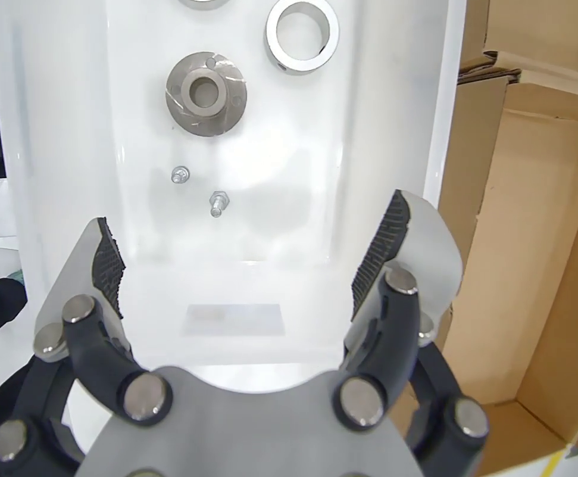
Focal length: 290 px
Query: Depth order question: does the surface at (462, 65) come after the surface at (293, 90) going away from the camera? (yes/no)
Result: no
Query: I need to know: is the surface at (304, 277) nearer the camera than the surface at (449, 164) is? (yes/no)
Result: no
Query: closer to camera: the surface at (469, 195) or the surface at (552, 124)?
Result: I'd say the surface at (469, 195).
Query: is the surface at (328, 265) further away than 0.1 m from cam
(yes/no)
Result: yes
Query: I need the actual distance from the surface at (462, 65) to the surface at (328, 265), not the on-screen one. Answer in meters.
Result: Approximately 0.171 m.
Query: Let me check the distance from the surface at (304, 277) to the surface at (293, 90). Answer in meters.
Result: About 0.152 m.
